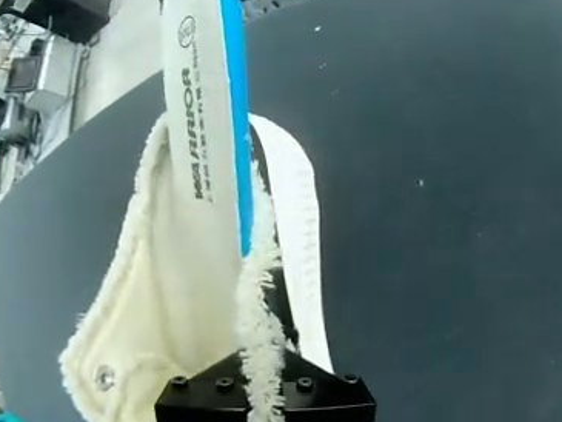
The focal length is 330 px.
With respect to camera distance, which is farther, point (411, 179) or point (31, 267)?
point (31, 267)

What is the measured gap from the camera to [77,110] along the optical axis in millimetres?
1544

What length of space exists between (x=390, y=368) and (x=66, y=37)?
7.462 feet

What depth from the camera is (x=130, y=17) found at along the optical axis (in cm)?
149.3

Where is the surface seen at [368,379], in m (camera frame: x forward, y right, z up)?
(0.145, 0.046, -0.084)

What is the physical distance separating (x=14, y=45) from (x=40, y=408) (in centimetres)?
268.4

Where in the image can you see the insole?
(199, 87)

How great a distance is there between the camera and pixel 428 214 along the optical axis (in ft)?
0.47

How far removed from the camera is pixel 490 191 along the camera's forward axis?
0.437 feet

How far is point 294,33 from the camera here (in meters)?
0.19

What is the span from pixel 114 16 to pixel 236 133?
216.0 centimetres

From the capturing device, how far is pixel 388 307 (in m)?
0.15

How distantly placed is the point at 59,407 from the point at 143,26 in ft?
5.67

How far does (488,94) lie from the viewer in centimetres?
13.6

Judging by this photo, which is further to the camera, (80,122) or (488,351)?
(80,122)

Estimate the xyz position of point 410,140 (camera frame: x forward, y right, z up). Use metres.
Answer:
(0.152, 0.065, 0.036)

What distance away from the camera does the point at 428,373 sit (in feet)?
0.44

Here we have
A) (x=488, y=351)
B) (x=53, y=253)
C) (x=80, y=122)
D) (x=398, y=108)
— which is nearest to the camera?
(x=488, y=351)
